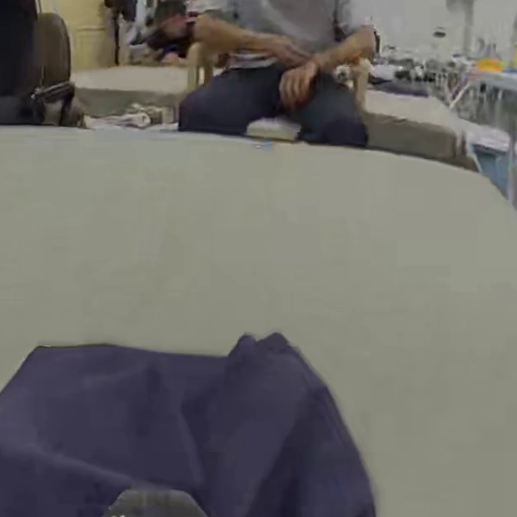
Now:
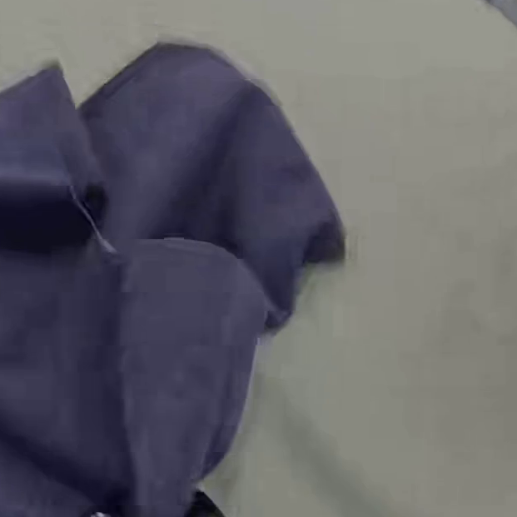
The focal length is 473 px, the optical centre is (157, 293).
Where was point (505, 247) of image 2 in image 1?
[497, 506]
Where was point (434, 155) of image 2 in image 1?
[450, 417]
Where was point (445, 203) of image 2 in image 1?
[454, 469]
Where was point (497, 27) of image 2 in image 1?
[512, 229]
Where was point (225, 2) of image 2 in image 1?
[272, 220]
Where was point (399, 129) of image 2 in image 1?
[422, 390]
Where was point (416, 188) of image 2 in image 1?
[432, 456]
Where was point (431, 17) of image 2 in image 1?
[454, 229]
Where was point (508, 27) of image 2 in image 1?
out of view
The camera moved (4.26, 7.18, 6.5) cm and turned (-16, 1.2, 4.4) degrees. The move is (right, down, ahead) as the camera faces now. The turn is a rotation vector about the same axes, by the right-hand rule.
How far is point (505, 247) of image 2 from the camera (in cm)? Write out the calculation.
In image 1: (497, 506)
Lens distortion: too large to triangulate
Estimated depth ≈ 19.3 cm
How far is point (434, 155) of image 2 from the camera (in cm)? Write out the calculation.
In image 1: (450, 417)
Lens distortion: too large to triangulate
Estimated depth ≈ 24.6 cm
